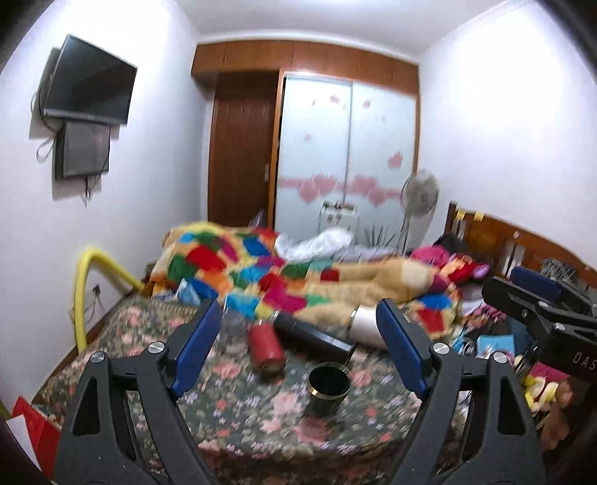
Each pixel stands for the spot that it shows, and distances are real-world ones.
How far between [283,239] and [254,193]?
176.3 cm

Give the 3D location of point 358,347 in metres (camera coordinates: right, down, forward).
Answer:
(0.143, 0.259, 0.498)

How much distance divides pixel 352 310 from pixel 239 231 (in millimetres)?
830

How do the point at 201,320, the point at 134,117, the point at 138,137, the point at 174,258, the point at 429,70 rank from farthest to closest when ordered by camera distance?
1. the point at 429,70
2. the point at 138,137
3. the point at 134,117
4. the point at 174,258
5. the point at 201,320

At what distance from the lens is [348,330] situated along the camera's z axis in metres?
0.499

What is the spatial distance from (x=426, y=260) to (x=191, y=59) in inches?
117.70

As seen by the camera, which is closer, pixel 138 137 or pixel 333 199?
pixel 138 137

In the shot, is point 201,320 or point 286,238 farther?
point 286,238

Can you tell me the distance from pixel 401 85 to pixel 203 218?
3048mm

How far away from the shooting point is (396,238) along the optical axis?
94.34 inches

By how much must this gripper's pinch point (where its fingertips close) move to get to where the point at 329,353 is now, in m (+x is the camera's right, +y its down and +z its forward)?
(0.062, 0.197, 0.295)

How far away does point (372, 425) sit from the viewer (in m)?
0.294

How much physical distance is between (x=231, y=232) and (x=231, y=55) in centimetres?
207.9

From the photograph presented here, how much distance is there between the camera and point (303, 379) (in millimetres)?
404

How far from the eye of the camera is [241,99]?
2.546m

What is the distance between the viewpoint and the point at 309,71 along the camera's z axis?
1.917 metres

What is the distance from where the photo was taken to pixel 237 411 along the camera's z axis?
0.317 meters

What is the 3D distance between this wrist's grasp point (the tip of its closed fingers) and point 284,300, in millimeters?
706

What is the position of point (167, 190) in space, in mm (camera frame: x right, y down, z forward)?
(-1290, -489, 1951)

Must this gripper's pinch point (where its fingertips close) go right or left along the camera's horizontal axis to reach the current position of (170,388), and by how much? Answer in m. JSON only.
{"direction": "left", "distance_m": 0.043}

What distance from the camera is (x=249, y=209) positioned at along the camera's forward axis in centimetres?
296.1

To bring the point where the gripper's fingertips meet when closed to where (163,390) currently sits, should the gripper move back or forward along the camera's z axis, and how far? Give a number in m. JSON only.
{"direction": "back", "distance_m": 0.080}

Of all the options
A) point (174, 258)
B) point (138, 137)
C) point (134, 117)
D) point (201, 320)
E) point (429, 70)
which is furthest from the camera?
point (429, 70)

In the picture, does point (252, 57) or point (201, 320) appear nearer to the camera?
point (201, 320)

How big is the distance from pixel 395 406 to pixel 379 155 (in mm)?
2354

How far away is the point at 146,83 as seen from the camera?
46.35 inches

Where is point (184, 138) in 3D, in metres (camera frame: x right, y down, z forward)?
(-1.265, -1.121, 2.136)
